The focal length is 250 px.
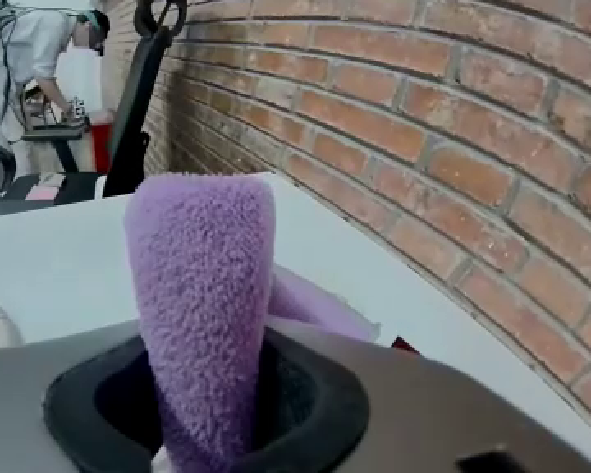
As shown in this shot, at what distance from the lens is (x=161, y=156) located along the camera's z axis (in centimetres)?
91.6

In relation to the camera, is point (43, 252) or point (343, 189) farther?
point (343, 189)

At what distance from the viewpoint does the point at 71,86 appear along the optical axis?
152.3 cm

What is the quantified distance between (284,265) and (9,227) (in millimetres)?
357

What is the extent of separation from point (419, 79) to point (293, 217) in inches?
10.69

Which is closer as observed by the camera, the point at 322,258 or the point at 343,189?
the point at 322,258

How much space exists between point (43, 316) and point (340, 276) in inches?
12.95

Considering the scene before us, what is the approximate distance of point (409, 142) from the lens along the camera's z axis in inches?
13.35

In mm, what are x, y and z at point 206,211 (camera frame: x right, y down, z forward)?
(-22, -6, 58)

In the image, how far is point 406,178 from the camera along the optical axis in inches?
14.14

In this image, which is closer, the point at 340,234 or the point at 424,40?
the point at 424,40

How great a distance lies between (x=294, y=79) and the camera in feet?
1.360

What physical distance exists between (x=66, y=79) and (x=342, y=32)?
2.848 m

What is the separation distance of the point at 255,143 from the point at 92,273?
43.7cm

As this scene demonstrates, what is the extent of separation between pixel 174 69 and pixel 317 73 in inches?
24.23

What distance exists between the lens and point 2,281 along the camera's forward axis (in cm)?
13.5

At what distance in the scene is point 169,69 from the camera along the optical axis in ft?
2.272

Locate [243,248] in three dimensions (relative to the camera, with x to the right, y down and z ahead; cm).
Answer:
(-1.3, 0.3, 6.2)

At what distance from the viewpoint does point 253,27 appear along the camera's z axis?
42.4 cm

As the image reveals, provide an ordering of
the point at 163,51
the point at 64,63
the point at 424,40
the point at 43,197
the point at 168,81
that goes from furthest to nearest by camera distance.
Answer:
1. the point at 64,63
2. the point at 168,81
3. the point at 43,197
4. the point at 163,51
5. the point at 424,40

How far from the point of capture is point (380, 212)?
402mm

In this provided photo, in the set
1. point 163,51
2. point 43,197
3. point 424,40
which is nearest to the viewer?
point 424,40

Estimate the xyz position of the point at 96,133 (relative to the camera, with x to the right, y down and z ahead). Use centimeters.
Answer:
(-113.3, -57.8, 103.8)
